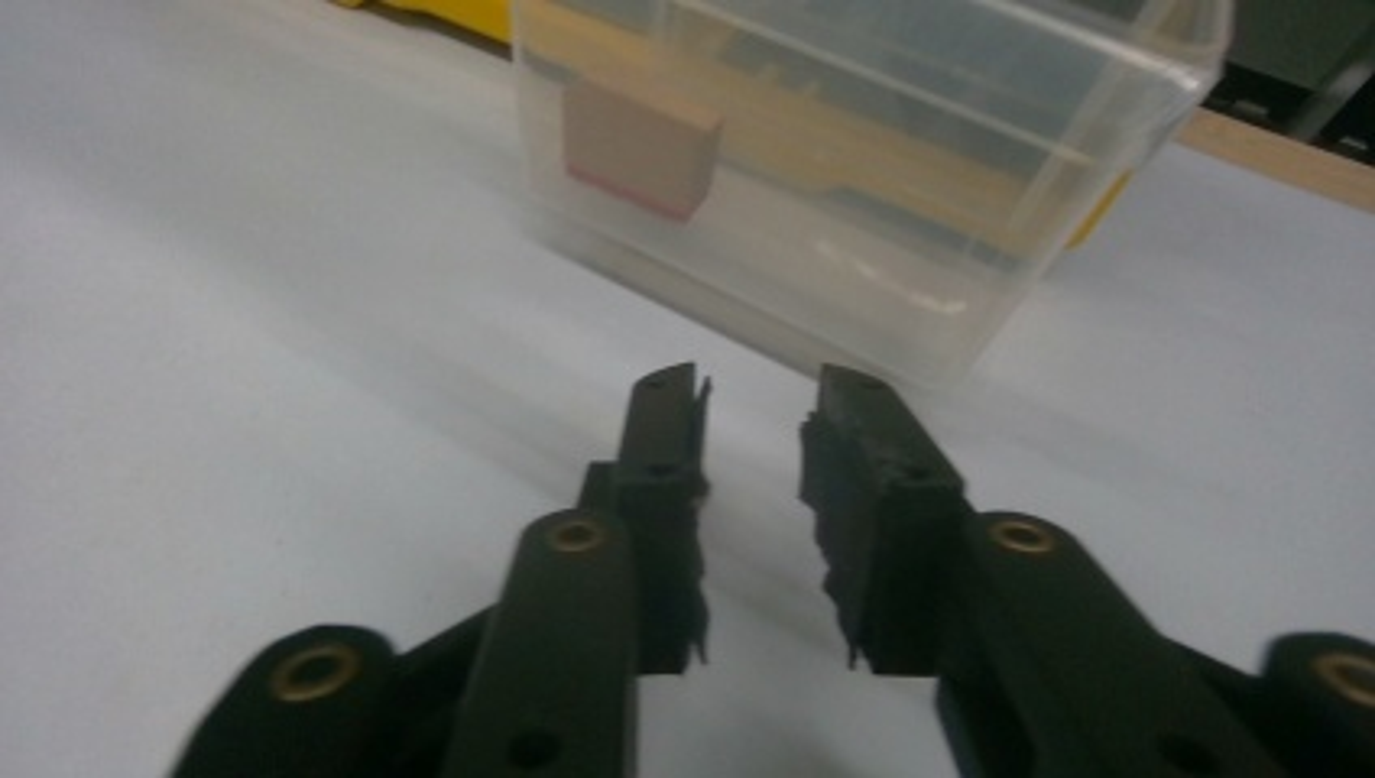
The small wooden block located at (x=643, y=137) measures 3cm across.
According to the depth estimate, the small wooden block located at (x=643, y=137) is 15cm from the camera.
